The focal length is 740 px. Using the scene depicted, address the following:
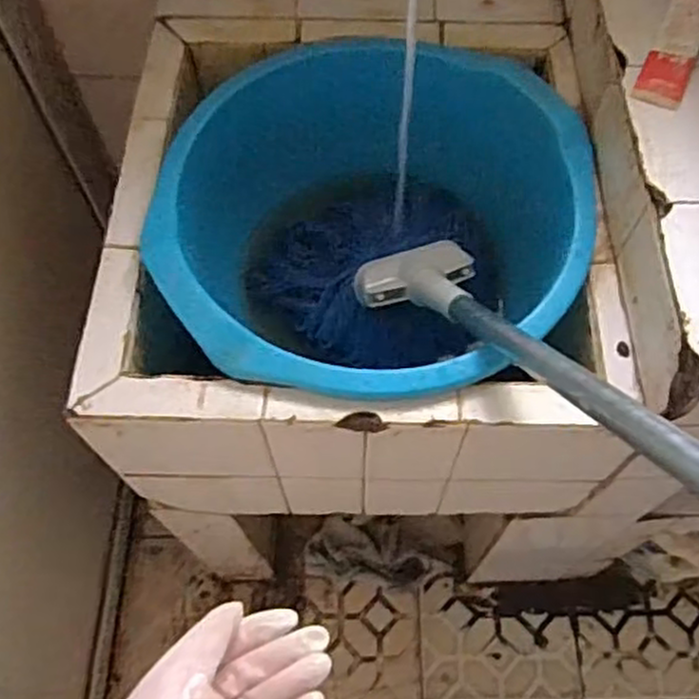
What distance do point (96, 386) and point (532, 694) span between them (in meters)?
0.963

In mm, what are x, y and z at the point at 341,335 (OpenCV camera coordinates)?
(-7, -16, 746)

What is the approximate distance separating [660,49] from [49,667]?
0.996m

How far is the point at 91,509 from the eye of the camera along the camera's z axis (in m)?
1.160

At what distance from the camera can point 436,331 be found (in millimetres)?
747

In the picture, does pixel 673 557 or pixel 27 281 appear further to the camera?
pixel 673 557

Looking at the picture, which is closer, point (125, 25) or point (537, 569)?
point (125, 25)

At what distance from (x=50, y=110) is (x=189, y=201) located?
1.181 feet

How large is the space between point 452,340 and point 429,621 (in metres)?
0.698

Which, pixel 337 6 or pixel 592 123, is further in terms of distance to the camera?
pixel 337 6

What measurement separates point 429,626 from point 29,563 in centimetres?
63.8

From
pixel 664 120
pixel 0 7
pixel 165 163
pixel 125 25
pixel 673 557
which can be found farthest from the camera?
pixel 673 557

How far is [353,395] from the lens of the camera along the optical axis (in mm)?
595

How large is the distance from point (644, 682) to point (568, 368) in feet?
3.211

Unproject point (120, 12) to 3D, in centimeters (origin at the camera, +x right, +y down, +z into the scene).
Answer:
(-27.1, -39.9, 85.9)

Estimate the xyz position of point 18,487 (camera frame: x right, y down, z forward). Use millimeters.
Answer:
(-393, 161, 930)

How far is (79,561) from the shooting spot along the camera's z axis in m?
1.111

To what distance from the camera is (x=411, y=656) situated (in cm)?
124.5

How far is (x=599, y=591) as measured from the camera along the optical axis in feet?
4.265

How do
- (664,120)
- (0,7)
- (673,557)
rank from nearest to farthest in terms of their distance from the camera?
1. (664,120)
2. (0,7)
3. (673,557)

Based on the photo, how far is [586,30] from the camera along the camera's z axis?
725 mm

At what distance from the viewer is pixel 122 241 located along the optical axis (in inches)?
27.05

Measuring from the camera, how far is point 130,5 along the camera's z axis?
2.796 ft
